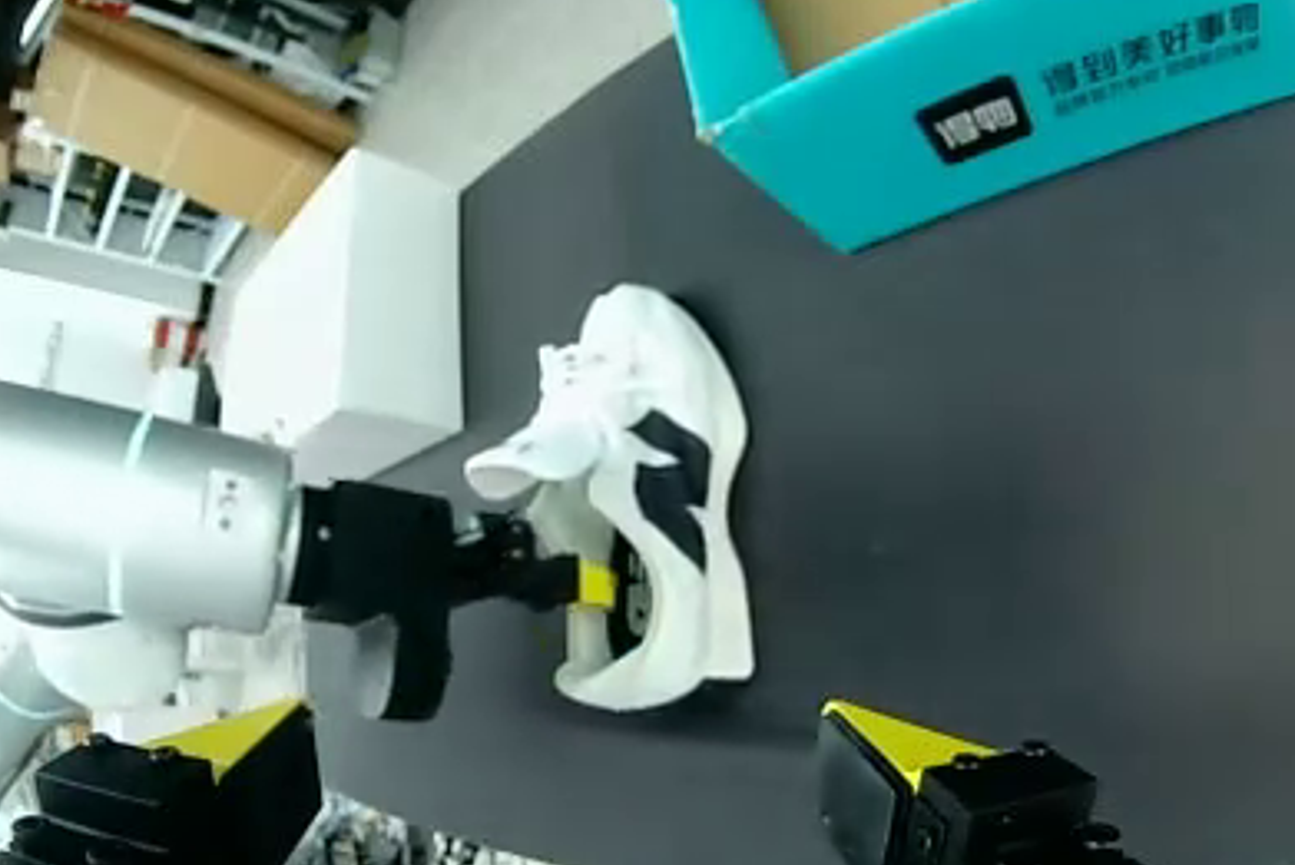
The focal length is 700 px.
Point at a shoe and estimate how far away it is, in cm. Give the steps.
Location: (637, 429)
Edge pixels: (565, 350), (710, 677)
Apparent span = sqrt((710 - 565)^2 + (677 - 350)^2) = 358 px
True span: about 23.0 cm
Depth = focal length * true span / apparent span = 700 * 23.0 / 358 = 45.0 cm
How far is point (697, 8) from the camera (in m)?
0.361
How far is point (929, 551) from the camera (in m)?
0.354
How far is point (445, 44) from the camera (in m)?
2.758
